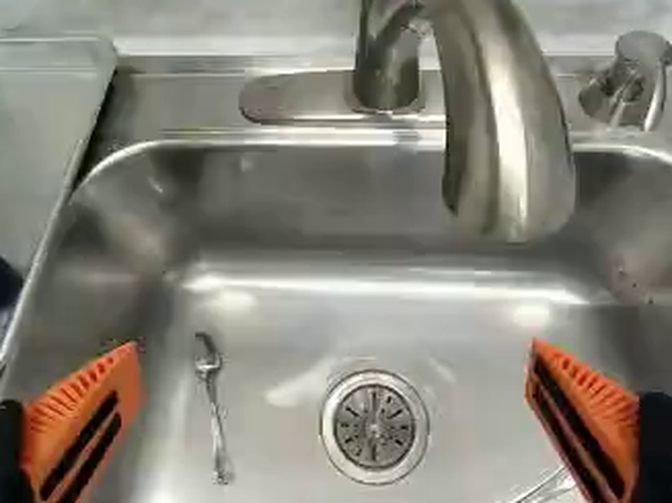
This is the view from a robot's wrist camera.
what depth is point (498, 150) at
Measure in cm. 18.2 cm
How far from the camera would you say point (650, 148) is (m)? 0.403 m
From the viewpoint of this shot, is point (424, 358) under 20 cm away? no
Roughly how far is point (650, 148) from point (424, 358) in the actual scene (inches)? 11.7 in
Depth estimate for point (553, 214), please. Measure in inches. 7.2 in
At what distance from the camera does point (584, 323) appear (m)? 0.537 m
